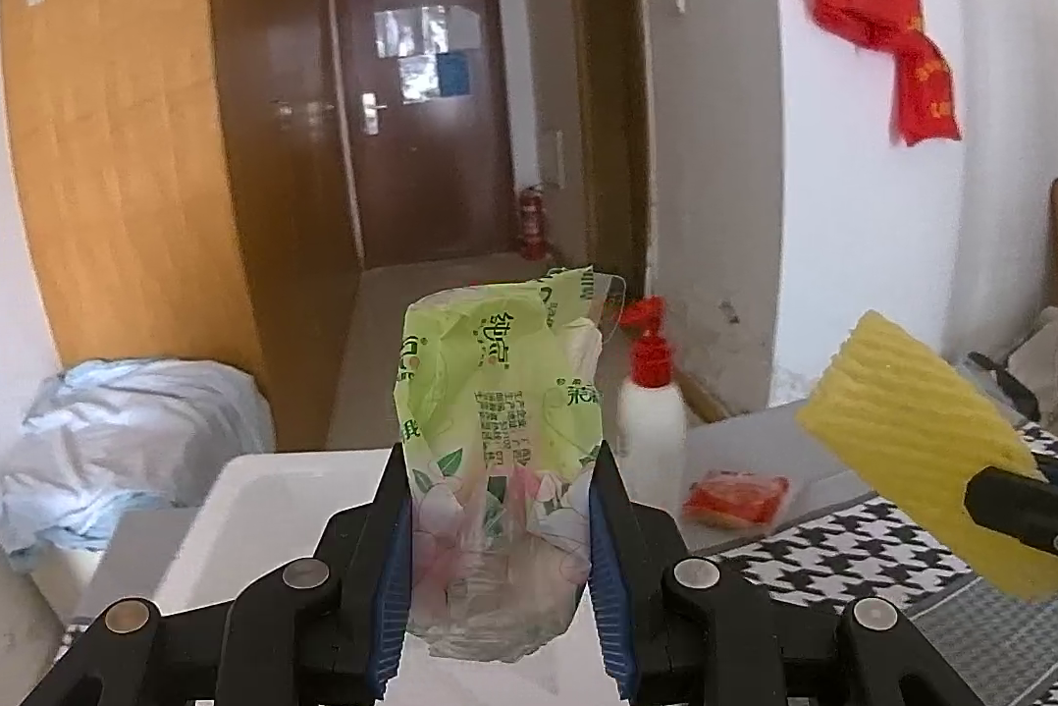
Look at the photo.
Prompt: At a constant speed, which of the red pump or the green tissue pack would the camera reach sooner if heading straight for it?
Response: the green tissue pack

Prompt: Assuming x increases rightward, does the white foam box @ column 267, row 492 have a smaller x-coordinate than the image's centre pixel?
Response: yes

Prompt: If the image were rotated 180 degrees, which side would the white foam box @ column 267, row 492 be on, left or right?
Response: right

